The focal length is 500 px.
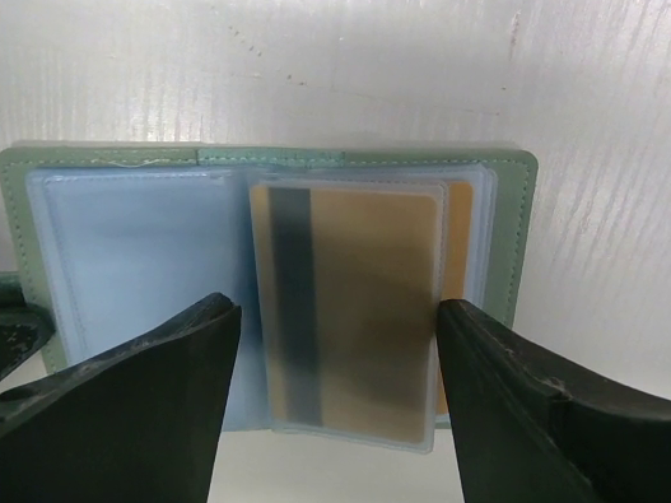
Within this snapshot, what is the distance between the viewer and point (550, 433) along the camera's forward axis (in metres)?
0.070

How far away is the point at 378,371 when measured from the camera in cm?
16.2

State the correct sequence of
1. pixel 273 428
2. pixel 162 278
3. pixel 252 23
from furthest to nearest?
pixel 273 428 → pixel 162 278 → pixel 252 23

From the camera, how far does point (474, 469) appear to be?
0.111m

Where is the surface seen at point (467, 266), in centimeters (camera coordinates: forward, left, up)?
(16.0, -4.3, -0.5)

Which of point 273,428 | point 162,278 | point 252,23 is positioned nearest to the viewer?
point 252,23

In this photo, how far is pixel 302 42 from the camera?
138mm

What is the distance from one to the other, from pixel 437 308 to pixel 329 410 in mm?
53

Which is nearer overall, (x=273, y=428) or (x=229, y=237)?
(x=229, y=237)

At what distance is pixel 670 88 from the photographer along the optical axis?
0.147 m

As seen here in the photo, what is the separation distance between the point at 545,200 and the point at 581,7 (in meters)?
0.057

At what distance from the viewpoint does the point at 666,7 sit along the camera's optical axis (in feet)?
0.455

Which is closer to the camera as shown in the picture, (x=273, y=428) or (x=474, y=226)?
(x=474, y=226)

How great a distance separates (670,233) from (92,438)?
0.178 m

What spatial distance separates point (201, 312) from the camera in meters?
0.126

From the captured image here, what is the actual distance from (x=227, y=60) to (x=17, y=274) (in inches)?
3.72

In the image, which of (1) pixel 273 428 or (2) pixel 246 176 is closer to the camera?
(2) pixel 246 176

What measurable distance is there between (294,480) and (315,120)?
14.3cm

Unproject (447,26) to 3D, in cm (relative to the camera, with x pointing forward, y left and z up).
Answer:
(13.8, -3.1, 6.3)

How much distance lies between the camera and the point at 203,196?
148 millimetres

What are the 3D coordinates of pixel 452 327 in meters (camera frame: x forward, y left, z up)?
(0.130, -0.030, -0.020)

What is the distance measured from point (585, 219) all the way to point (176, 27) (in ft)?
0.450

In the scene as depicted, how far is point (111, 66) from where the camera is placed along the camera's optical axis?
139 mm
